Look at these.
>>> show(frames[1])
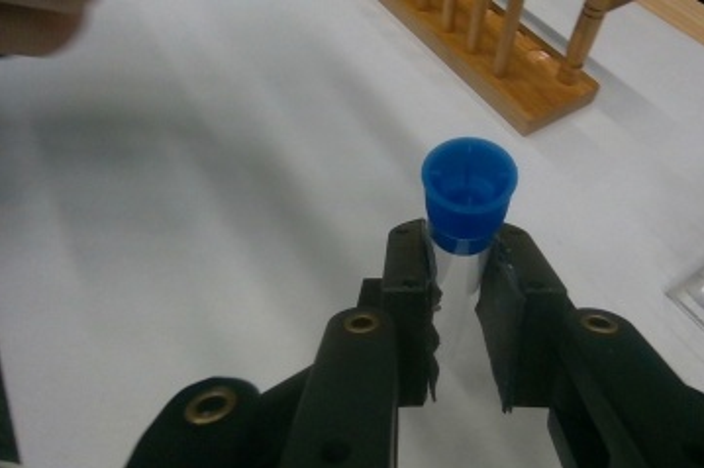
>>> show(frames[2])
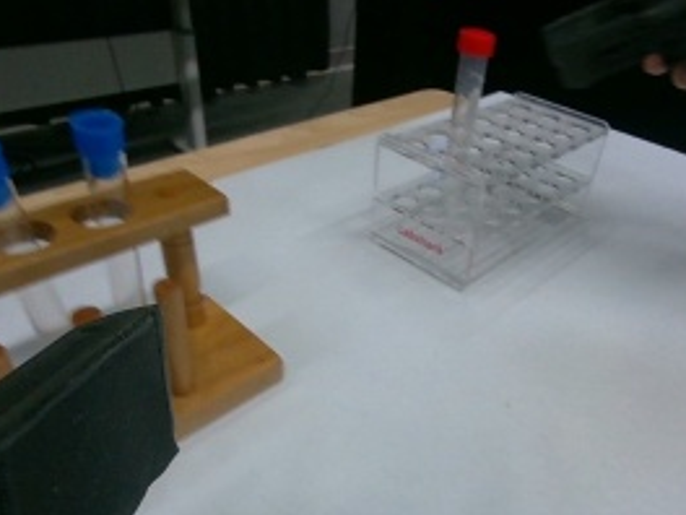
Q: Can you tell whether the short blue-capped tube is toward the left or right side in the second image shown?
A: Left.
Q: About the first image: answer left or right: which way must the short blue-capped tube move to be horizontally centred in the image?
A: Left.
